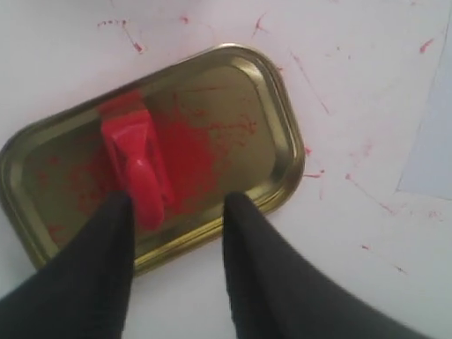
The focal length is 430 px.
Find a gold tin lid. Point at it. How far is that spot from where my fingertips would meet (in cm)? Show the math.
Where the fingertips would meet: pixel (175, 244), depth ≈ 12.0 cm
Gold tin lid: pixel (218, 106), depth ≈ 21.0 cm
Forward = object depth − fingertip depth = 21.0 − 12.0 = 9.0 cm
Right of the fingertips ≈ 2.1 cm
Down from the fingertips ≈ -4.3 cm
Distance = √(forward² + right² + down²) = √(9.0² + 2.1² + (-4.3)²) = 10.2 cm
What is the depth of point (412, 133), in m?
0.234
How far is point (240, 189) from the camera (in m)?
0.221
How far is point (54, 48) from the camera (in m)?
0.192
